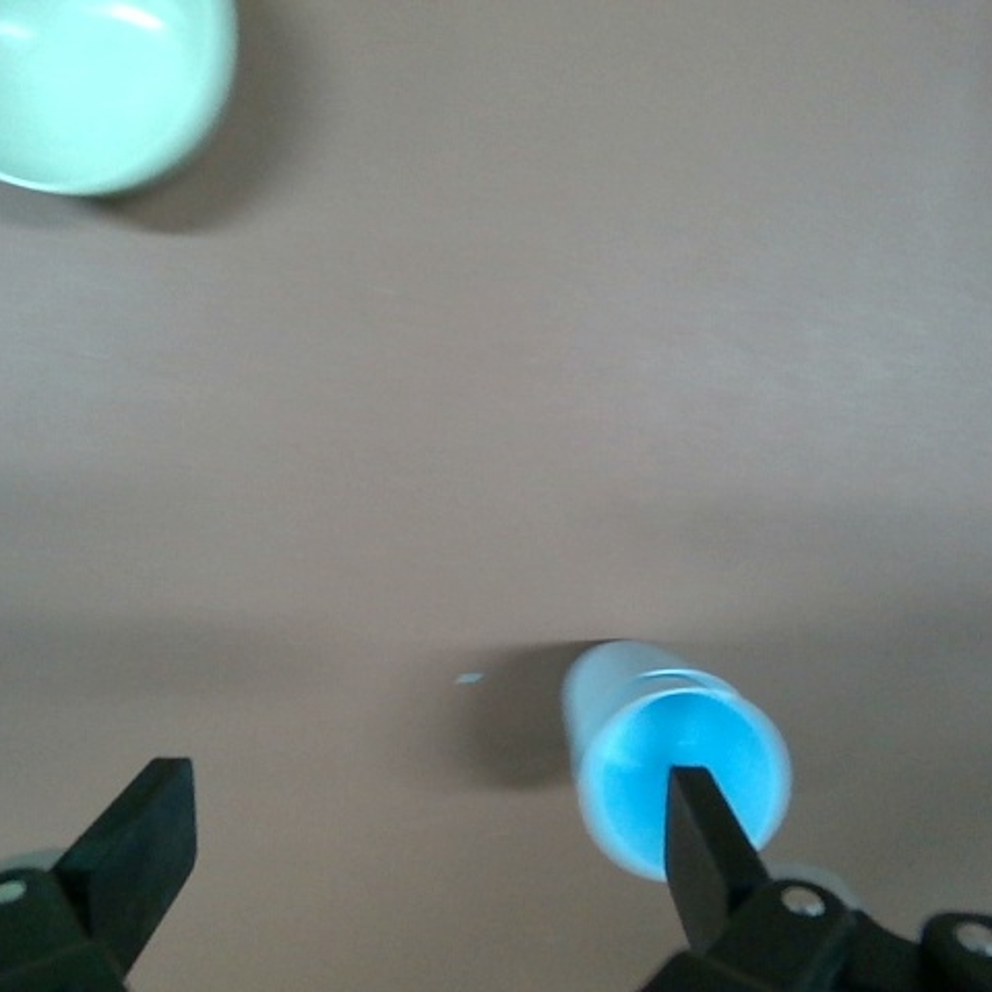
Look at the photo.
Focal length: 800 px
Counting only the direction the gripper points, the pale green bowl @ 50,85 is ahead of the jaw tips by 8.3 in.
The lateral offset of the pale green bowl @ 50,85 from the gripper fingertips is 7.2 in left.
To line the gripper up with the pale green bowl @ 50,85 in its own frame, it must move 9.1 in up.
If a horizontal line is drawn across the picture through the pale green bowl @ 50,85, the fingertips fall below it.
